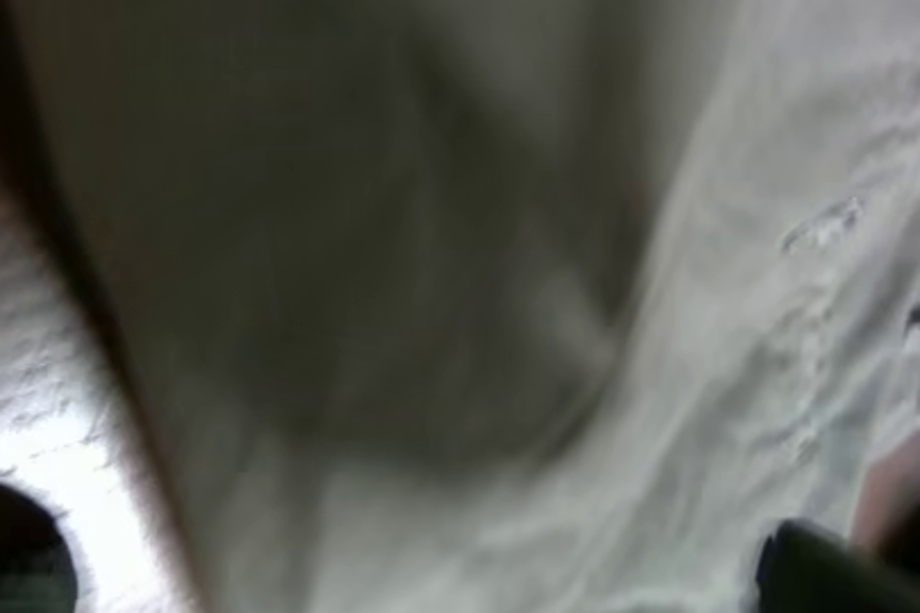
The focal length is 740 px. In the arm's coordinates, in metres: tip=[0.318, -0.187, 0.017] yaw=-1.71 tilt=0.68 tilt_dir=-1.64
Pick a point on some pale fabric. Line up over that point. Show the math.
Pale fabric: pixel (539, 164)
Where the gripper would land: (306, 467)
Offset right in the picture ≈ 0.049 m
Offset up in the picture ≈ 0.040 m
Picture right, in the arm's axes = (cos(yaw), sin(yaw)) = (cos(-1.71), sin(-1.71)) = (-0.139, -0.990)
Picture up, in the arm's axes = (-sin(yaw), cos(yaw)) = (0.990, -0.139)
Move = offset right · picture right + offset up · picture up = 0.049 · (-0.139, -0.990) + 0.040 · (0.990, -0.139) = (0.033, -0.054) m
Target = tip + move = (0.318, -0.187) + (0.033, -0.054) = (0.351, -0.241) m
Distance to move = √(0.033² + (-0.054)²) = 0.063 m
Lined up before the move (within 0.02 m)? 0.063 ≥ 0.02, so no
